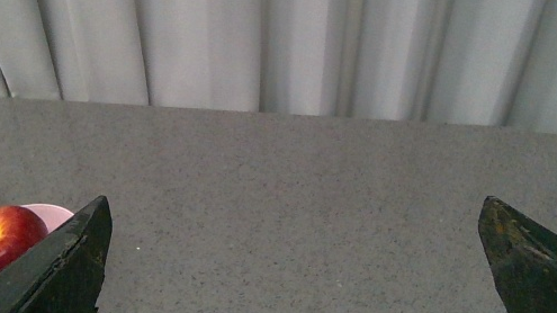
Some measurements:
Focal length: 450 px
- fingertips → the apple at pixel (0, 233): 34.4 cm
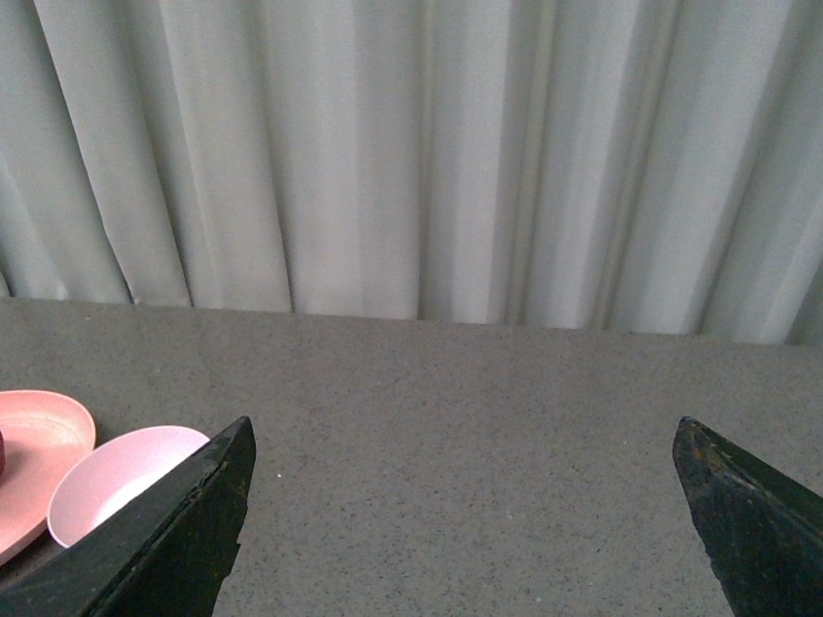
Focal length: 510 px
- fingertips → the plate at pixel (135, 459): 42.7 cm
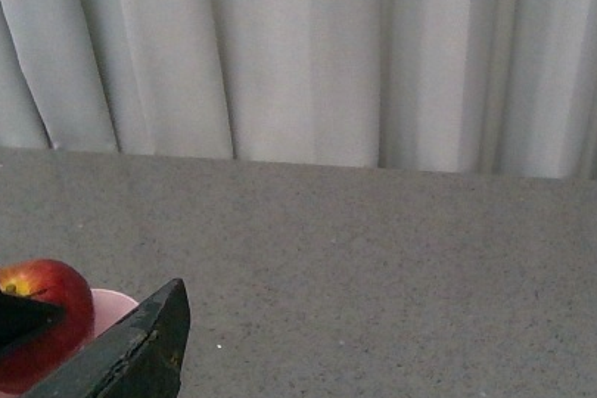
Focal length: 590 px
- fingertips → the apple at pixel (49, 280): 35.6 cm
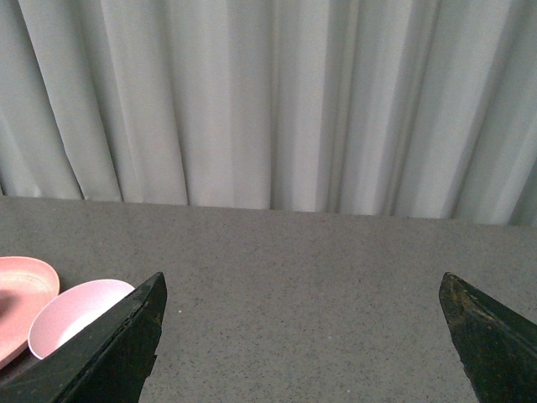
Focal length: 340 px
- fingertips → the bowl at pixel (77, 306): 42.9 cm
